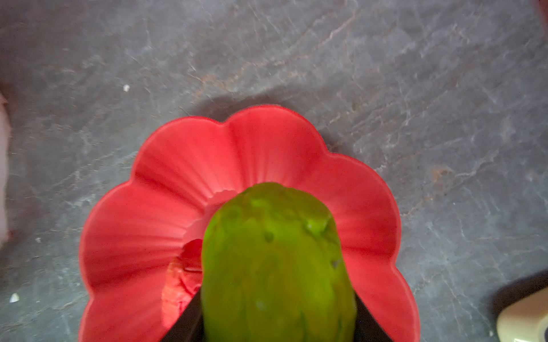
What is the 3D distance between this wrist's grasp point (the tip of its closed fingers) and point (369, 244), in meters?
0.10

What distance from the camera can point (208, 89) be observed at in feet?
0.71

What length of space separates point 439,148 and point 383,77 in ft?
0.28

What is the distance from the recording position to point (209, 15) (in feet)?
0.74

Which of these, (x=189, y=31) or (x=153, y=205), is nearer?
(x=153, y=205)

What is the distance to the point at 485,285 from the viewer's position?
0.17m

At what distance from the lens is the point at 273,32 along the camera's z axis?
218 millimetres

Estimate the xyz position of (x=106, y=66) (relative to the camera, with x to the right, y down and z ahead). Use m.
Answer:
(-0.195, -0.111, 0.229)

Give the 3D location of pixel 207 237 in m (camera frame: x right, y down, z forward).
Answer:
(-0.024, 0.026, 0.074)

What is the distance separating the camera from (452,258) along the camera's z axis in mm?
177

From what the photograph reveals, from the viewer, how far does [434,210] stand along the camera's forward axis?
18.4 cm

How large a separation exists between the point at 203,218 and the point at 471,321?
0.851 ft

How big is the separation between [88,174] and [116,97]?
87mm

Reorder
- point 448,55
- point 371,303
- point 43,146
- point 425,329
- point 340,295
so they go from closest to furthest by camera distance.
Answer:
point 340,295 → point 371,303 → point 425,329 → point 448,55 → point 43,146

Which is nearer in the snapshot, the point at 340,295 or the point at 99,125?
the point at 340,295

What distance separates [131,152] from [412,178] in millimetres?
295

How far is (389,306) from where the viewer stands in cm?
14.0

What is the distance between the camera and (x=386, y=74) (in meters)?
0.20

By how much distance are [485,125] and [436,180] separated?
71 mm

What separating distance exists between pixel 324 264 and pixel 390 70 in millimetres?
215

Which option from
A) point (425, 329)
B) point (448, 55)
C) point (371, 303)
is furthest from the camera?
point (448, 55)

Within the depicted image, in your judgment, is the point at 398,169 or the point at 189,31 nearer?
the point at 398,169

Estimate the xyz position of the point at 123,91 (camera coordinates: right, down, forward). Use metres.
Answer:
(-0.171, -0.081, 0.224)

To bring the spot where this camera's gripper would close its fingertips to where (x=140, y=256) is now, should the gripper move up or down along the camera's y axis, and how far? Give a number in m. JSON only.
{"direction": "down", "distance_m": 0.027}

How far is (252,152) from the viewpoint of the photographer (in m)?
0.18

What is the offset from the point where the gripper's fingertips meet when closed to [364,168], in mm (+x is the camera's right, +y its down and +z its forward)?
(71, -49, 49)

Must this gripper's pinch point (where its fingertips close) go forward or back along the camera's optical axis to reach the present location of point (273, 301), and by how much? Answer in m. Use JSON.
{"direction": "back", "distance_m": 0.038}
